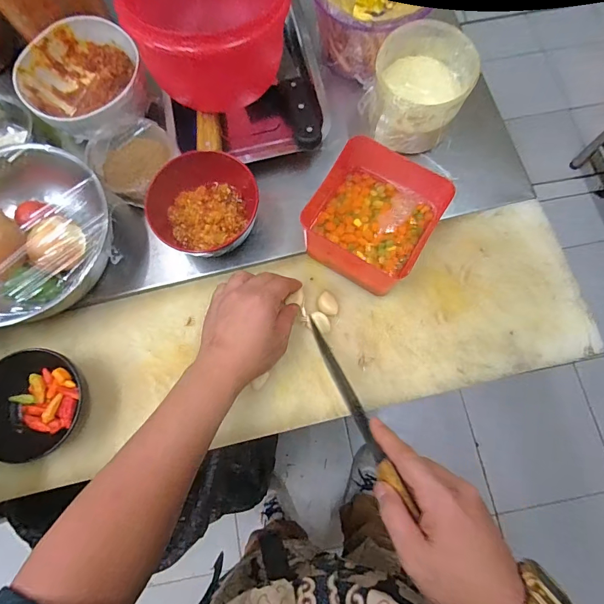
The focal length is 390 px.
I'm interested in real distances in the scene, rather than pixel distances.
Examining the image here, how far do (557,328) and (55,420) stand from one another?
0.568 meters

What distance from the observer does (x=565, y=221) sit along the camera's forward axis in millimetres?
1586

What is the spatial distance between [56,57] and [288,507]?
1.151m

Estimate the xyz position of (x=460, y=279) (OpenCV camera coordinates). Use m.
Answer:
(0.191, -0.027, 0.466)

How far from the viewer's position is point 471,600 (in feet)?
0.909

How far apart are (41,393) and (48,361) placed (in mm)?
35

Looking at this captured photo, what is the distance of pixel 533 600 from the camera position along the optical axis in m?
0.272

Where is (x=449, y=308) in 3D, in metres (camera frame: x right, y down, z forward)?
(0.174, 0.007, 0.459)

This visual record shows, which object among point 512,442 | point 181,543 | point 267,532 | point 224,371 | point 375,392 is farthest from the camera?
point 512,442

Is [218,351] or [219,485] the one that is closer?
[218,351]

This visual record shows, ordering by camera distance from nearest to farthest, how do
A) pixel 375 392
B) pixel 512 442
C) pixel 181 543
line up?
pixel 375 392 → pixel 181 543 → pixel 512 442

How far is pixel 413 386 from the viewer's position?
0.436 m

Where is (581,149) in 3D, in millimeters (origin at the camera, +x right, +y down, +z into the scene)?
(1082, -591, 1502)

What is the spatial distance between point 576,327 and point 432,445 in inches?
37.36

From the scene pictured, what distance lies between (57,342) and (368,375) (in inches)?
14.41

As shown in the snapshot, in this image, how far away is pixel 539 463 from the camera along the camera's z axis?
135.1 centimetres

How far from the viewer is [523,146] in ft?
5.548

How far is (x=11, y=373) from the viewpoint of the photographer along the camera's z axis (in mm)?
413

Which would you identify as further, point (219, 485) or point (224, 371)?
point (219, 485)

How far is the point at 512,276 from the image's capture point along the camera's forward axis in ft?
1.509

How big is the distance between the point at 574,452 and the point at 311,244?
134.8cm

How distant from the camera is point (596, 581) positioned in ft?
3.970

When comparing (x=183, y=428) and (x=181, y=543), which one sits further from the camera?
(x=181, y=543)
